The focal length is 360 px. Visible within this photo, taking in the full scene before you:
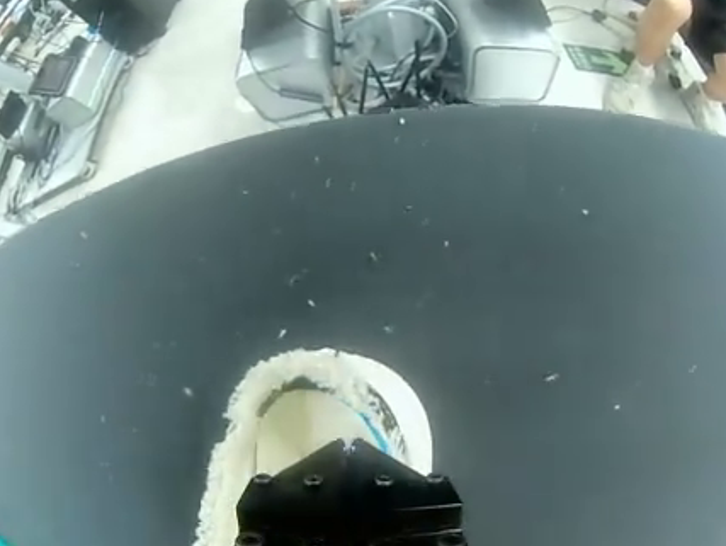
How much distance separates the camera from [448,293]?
0.150 meters

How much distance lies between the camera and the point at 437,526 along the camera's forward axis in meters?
0.066

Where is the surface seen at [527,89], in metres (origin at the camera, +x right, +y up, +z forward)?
(0.430, 0.491, 0.784)

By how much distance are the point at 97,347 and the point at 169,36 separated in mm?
1965

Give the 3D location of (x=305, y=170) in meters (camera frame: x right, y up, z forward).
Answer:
(-0.028, 0.052, 0.175)

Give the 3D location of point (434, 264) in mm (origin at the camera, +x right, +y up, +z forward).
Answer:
(31, 4, 153)

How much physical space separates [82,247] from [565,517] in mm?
337

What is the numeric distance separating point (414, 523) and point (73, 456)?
25.8 centimetres

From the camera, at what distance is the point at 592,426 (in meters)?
0.125

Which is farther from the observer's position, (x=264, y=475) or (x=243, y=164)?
(x=243, y=164)

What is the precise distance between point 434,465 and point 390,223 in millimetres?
108

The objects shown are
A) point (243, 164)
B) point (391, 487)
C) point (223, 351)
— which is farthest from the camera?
point (243, 164)

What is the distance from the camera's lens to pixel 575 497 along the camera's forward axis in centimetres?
11.9

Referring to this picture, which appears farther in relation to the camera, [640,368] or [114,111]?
[114,111]

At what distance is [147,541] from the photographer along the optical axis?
15.0 centimetres

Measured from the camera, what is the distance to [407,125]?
6.69 inches

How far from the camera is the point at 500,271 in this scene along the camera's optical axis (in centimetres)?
14.7

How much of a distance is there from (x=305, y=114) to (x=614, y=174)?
925mm

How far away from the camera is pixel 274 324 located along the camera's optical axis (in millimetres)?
161

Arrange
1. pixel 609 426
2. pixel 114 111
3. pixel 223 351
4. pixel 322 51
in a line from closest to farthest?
pixel 609 426
pixel 223 351
pixel 322 51
pixel 114 111

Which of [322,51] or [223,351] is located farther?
[322,51]

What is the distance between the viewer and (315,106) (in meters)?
0.903

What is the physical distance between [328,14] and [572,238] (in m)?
0.944
